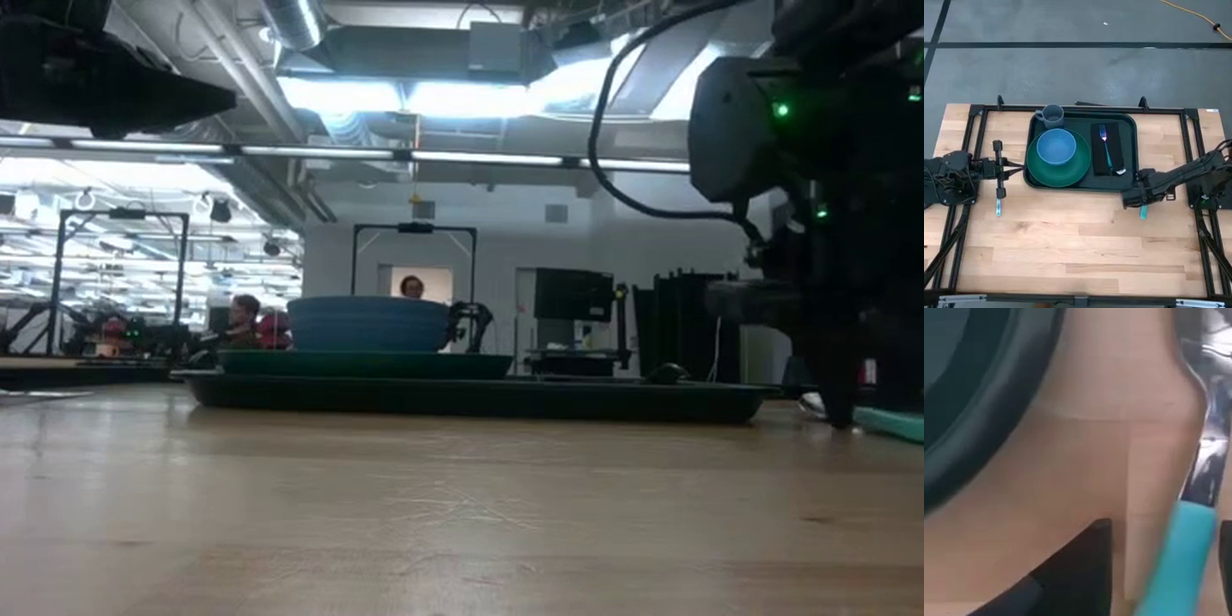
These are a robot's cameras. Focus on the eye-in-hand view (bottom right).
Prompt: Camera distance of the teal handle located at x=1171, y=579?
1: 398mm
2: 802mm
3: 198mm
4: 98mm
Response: 4: 98mm

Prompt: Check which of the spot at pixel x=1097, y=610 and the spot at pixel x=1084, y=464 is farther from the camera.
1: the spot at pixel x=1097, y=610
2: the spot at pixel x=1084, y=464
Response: 2: the spot at pixel x=1084, y=464

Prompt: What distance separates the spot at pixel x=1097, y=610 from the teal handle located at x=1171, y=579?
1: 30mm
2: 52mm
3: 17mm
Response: 1: 30mm

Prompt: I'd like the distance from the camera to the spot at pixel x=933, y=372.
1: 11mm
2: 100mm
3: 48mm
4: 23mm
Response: 2: 100mm

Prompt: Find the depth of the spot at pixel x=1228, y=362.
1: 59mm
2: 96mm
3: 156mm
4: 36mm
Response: 2: 96mm

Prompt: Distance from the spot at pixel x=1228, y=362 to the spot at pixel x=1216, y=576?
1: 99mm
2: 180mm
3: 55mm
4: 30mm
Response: 3: 55mm

